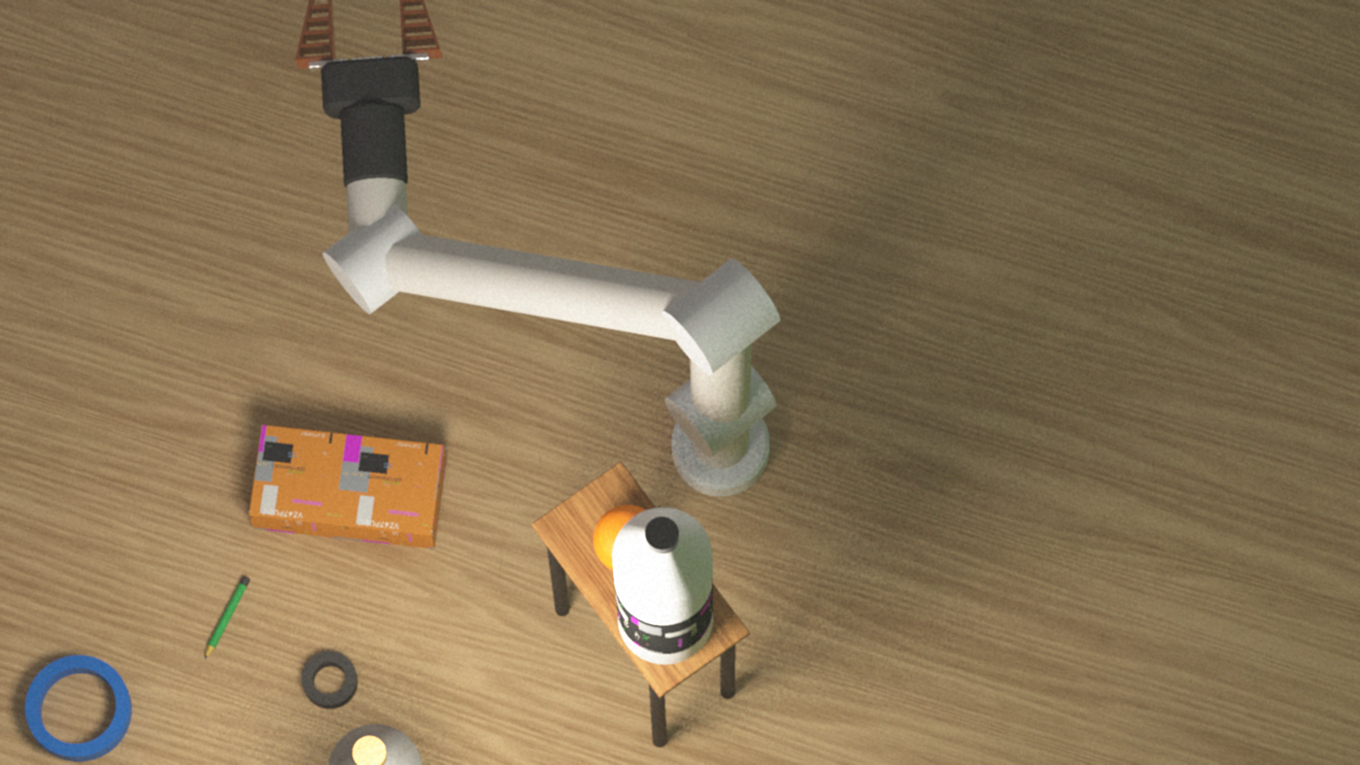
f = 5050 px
Calculate the distance from the box seen at x=348, y=486 to point x=578, y=166.
A) 0.25 meters
B) 1.18 meters
C) 0.42 meters
D) 0.70 meters
Answer: C) 0.42 meters
I want to know how far the pen seen at x=227, y=615 is from the camera.
A) 25.98 meters
B) 4.97 meters
C) 8.63 meters
D) 14.97 meters
Answer: B) 4.97 meters
How far is the pen seen at x=227, y=615 to point x=1272, y=563?
A) 3.59 meters
B) 1.03 meters
C) 6.69 meters
D) 1.92 meters
Answer: B) 1.03 meters
How far from the camera would you say point x=1031, y=443 is?
A) 9.59 meters
B) 5.02 meters
Answer: B) 5.02 meters
How far is point x=1031, y=443 to point x=78, y=17?
A) 1.98 meters
B) 1.07 meters
C) 3.67 meters
Answer: B) 1.07 meters
